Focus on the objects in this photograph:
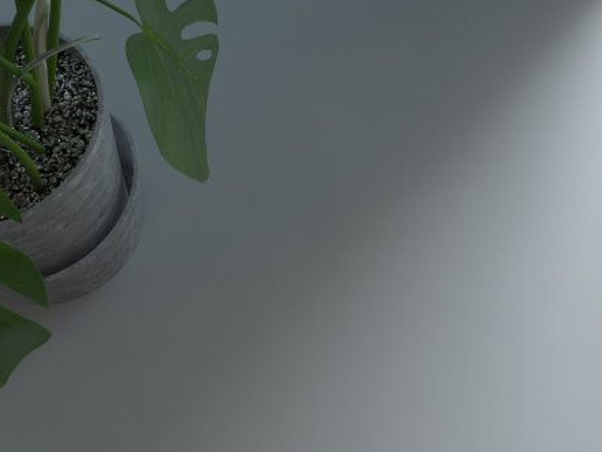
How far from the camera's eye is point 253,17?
6.06 feet

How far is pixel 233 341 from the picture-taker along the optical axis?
1.62 metres

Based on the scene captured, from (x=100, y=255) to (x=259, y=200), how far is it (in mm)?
243

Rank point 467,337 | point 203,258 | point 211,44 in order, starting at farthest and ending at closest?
point 203,258
point 467,337
point 211,44

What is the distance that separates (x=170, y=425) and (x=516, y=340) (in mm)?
456

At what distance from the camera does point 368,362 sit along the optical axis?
1.57 metres

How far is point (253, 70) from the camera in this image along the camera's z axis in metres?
1.80

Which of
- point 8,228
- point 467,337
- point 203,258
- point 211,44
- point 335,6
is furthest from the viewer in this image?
point 335,6

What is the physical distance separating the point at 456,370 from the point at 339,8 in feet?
1.96

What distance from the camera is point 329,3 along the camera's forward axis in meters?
1.83

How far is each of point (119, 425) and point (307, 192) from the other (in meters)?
0.40

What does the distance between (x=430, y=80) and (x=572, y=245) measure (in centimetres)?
33

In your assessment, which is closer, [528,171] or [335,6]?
[528,171]

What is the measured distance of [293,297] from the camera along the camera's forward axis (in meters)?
1.63

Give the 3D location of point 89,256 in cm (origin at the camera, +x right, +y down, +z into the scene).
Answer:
(-27, 4, 158)

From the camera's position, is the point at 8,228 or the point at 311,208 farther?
the point at 311,208

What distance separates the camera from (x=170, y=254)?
1689 millimetres

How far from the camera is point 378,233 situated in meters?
1.65

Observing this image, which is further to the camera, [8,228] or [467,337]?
[467,337]

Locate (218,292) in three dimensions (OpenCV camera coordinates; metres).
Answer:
(-0.11, 0.09, 1.65)

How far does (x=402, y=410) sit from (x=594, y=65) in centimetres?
57

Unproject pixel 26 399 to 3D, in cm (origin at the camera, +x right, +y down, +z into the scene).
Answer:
(-36, 23, 163)

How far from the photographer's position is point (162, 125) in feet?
3.55
